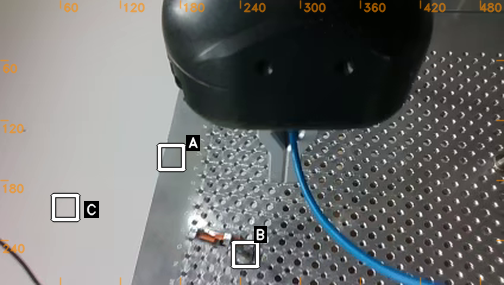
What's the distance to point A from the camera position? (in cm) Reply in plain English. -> The camera is 48 cm from point A.
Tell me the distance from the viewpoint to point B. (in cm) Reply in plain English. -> That's 41 cm.
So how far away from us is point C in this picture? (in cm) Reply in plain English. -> Point C sits about 49 cm away.
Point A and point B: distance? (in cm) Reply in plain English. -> I'd say 17 cm.
